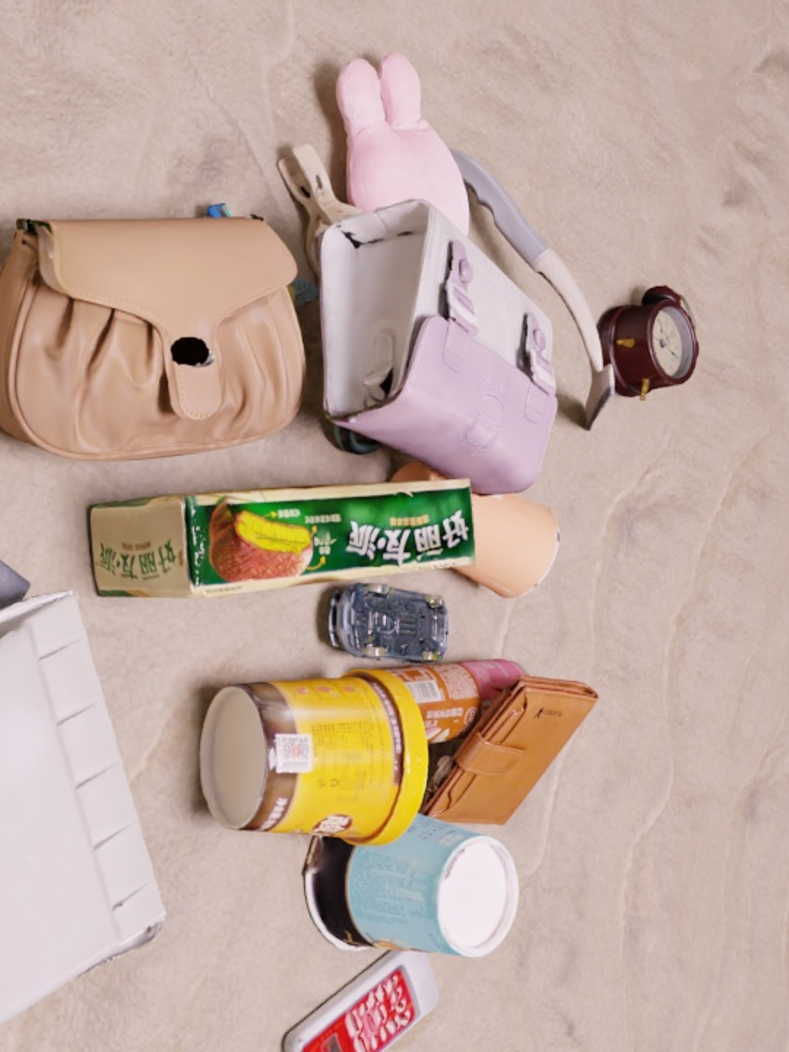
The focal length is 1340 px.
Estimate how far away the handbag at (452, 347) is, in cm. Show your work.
Edge pixels: (433, 206), (435, 470)
True size: about 17.8 cm
Apparent size = sqrt((435 - 433)^2 + (470 - 206)^2) = 264 px
Distance = focal length * true size / apparent size = 1340 * 17.8 / 264 = 90.3 cm
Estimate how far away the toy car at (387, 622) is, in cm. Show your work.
Edge pixels: (326, 618), (448, 629)
True size: about 9.0 cm
Apparent size = sqrt((448 - 326)^2 + (629 - 618)^2) = 122 px
Distance = focal length * true size / apparent size = 1340 * 9.0 / 122 = 98.9 cm
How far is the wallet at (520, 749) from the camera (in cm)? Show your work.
Edge pixels: (560, 680), (447, 822)
True size: about 13.6 cm
Apparent size = sqrt((560 - 447)^2 + (822 - 680)^2) = 181 px
Distance = focal length * true size / apparent size = 1340 * 13.6 / 181 = 100.7 cm
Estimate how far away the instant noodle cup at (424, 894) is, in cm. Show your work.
Edge pixels: (303, 876), (519, 891)
True size: about 15.0 cm
Apparent size = sqrt((519 - 303)^2 + (891 - 876)^2) = 217 px
Distance = focal length * true size / apparent size = 1340 * 15.0 / 217 = 92.6 cm
